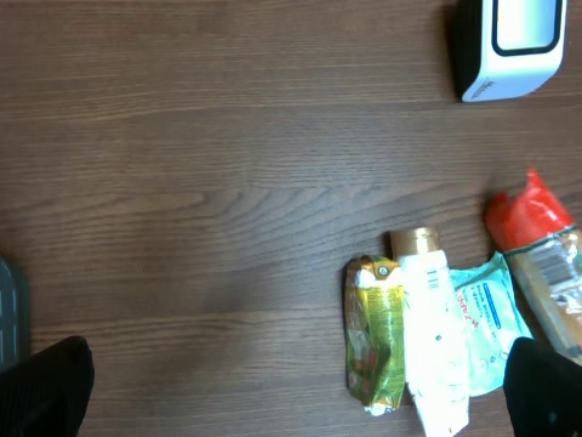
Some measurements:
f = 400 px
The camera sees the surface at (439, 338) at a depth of 37.8 centimetres.
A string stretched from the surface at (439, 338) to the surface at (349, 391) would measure 10.6 centimetres.
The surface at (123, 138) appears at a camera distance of 40.5 centimetres.
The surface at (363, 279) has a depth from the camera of 36.4 centimetres.
